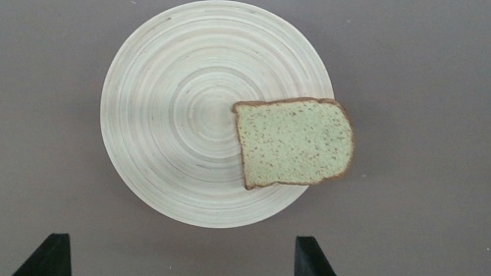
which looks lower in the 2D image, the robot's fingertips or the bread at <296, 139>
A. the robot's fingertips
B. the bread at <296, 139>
A. the robot's fingertips
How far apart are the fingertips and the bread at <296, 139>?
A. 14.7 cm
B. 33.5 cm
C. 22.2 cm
B. 33.5 cm
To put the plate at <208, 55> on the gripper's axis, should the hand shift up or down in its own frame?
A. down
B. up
B. up
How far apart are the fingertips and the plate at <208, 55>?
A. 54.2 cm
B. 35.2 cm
B. 35.2 cm
